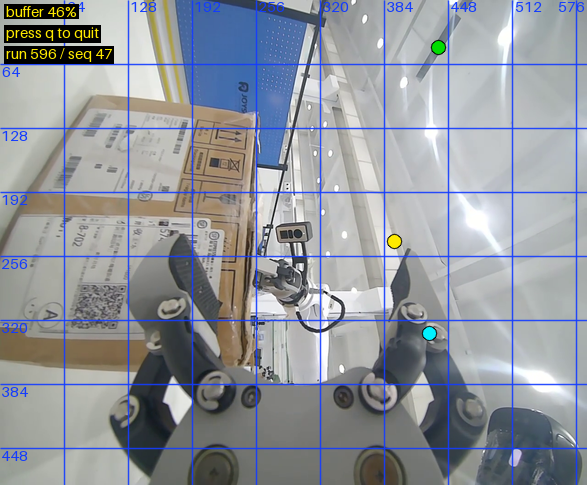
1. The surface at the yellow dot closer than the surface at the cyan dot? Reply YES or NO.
NO
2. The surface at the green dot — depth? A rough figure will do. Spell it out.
one hundred seventy-seven inches
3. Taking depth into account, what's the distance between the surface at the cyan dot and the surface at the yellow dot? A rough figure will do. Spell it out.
two hundred fifty-four inches
